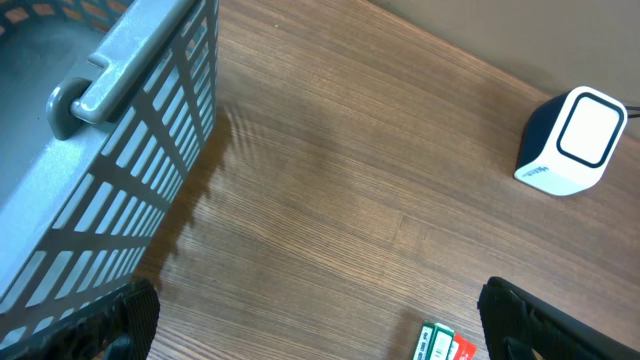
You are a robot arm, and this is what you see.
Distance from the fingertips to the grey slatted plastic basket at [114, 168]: 12.8cm.
